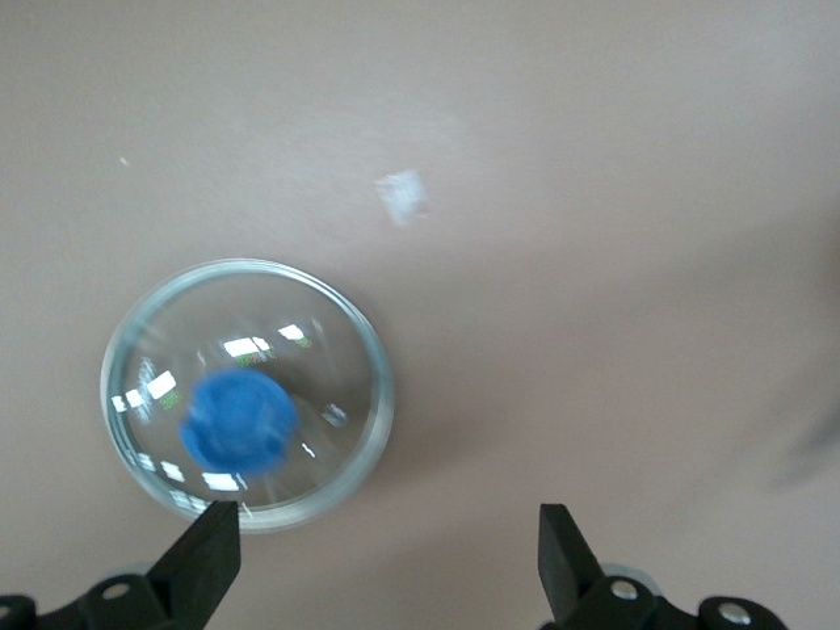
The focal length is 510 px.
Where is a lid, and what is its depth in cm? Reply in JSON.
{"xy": [250, 393], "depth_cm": 30.1}
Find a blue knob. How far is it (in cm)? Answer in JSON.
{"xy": [229, 416], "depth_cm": 29.8}
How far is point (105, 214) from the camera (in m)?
0.294
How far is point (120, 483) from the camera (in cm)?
32.3
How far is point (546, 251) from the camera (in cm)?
33.7
